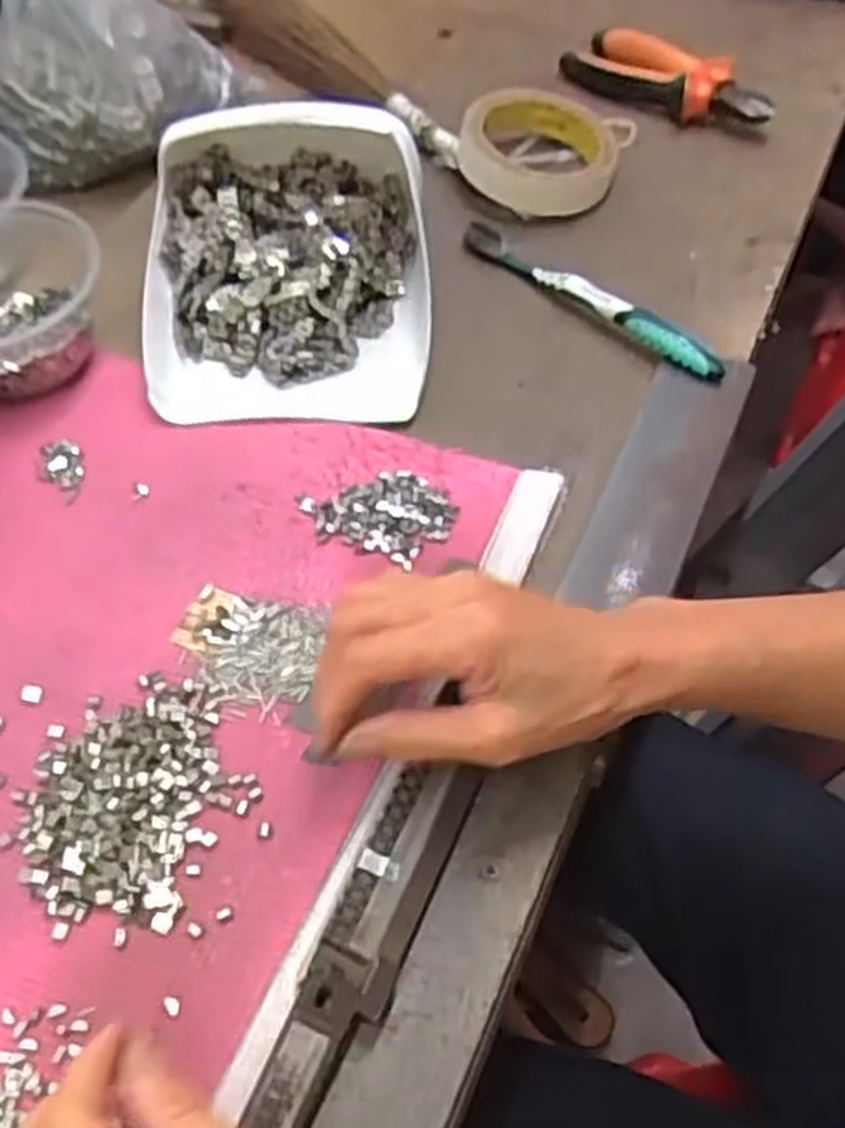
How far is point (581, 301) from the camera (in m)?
0.562
